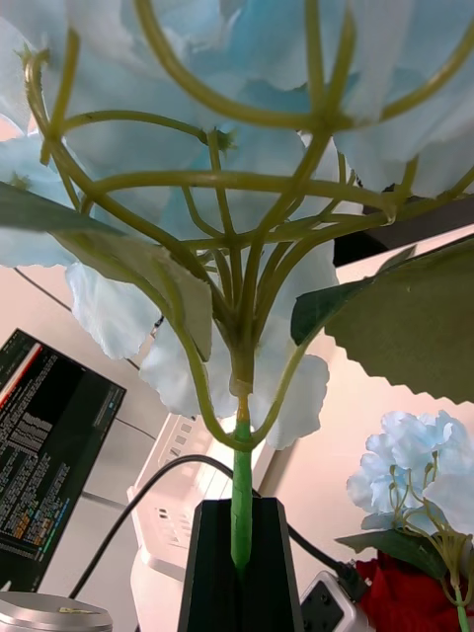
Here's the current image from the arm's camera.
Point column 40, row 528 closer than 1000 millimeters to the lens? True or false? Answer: false
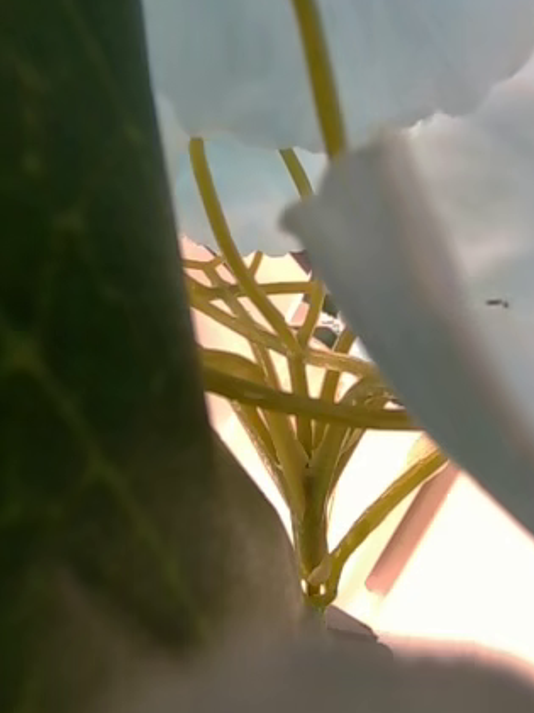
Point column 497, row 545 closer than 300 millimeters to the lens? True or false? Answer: false
